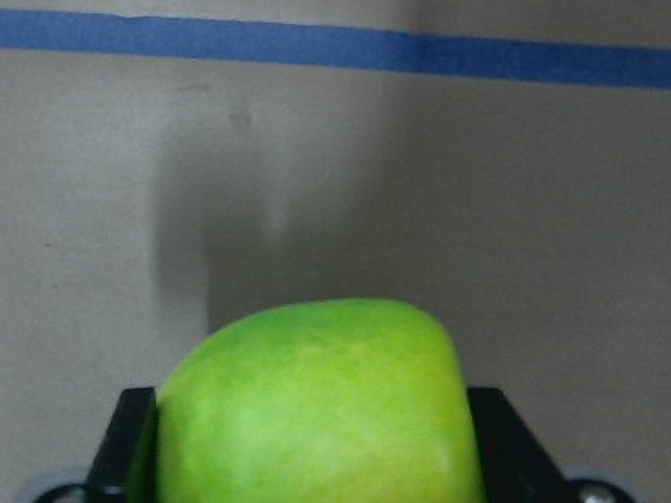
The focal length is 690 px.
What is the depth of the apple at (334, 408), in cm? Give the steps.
Physical span ≈ 6.4 cm
Edge pixels: (159, 408), (468, 408)
Apparent span = 468 - 159 = 309 px
Depth = focal length * physical span / apparent span = 690 * 6.4 / 309 = 14.3 cm
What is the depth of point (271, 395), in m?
0.14
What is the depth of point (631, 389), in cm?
19.2
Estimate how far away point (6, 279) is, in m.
0.20
